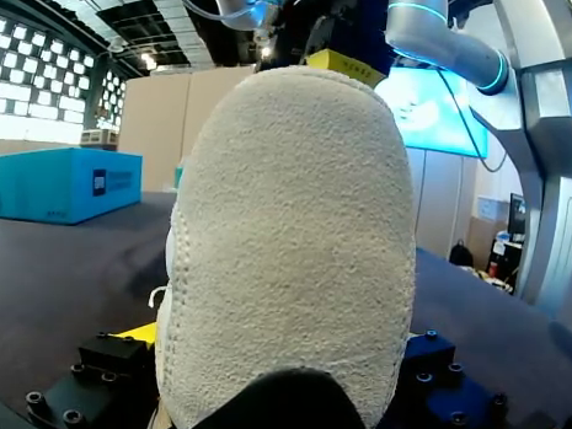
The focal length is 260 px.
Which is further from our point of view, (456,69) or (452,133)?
(452,133)

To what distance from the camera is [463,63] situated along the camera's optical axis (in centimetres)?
36.7

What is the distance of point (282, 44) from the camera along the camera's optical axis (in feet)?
0.53

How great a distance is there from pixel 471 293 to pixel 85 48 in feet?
23.58

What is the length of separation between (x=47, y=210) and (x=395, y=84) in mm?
2133

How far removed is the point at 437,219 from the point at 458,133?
1142mm

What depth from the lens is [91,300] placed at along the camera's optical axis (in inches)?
6.23

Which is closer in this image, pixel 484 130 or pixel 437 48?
pixel 437 48

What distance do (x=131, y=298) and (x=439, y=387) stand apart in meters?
0.21

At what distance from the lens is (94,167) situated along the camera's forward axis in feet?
1.36

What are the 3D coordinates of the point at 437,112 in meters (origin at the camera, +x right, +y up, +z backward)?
(1.087, 0.728, -1.528)

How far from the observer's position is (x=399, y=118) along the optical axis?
172.9cm

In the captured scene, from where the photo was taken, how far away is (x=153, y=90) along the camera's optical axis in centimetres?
220.7

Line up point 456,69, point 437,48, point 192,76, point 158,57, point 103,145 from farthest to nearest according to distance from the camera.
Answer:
point 158,57 > point 103,145 > point 192,76 > point 456,69 > point 437,48

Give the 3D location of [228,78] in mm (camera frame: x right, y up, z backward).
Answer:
(-527, 1298, -2179)

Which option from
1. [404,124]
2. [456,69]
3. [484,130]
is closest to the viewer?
[456,69]

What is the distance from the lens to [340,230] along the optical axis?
0.161 ft

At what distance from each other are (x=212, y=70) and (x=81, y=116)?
4517 mm

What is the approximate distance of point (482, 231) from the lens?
216.4 centimetres

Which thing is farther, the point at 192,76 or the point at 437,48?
the point at 192,76

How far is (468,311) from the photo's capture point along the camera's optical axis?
0.652 ft

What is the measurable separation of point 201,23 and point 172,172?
13.322ft

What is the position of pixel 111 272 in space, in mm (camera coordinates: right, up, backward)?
(-177, -58, -217)
